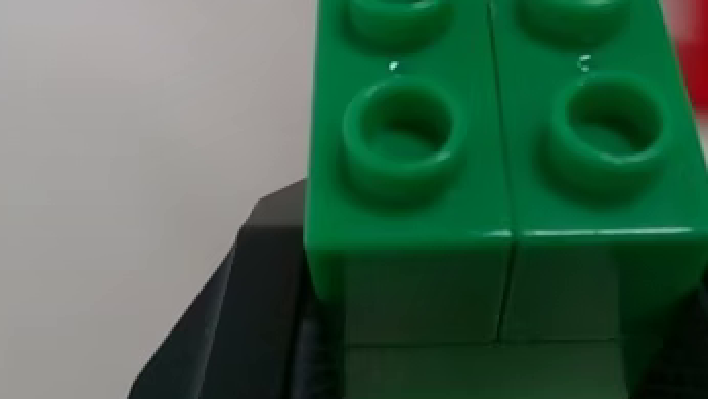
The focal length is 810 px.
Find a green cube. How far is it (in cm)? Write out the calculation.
Pixel: (408, 201)
Edges: (312, 144), (502, 144)
Apparent size = 502 − 312 = 190 px
Real size ≈ 1.7 cm
Distance from the camera = focal length × real size / apparent size = 810 × 1.7 / 190 = 7.2 cm
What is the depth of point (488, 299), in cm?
7.3
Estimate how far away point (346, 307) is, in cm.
7.3
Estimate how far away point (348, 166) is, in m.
0.068
